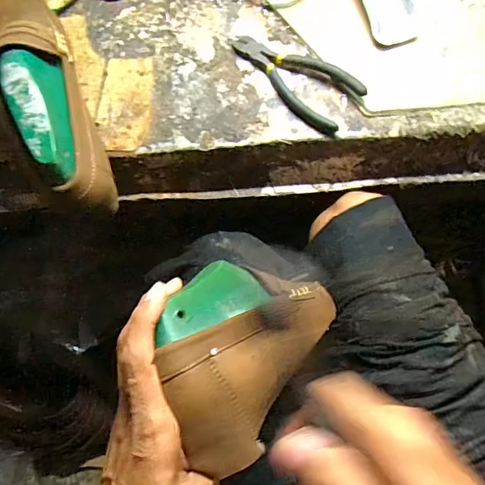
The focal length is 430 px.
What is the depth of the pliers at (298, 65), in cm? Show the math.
Edge pixels: (231, 46), (337, 126)
Actual span parallel to the image plane ≈ 14.2 cm
Span in pixels = √((337 - 231)² + (126 - 46)²) = 133 px
Distance from the camera = focal length × actual span / span in pixels = 430 × 14.2 / 133 = 45.9 cm
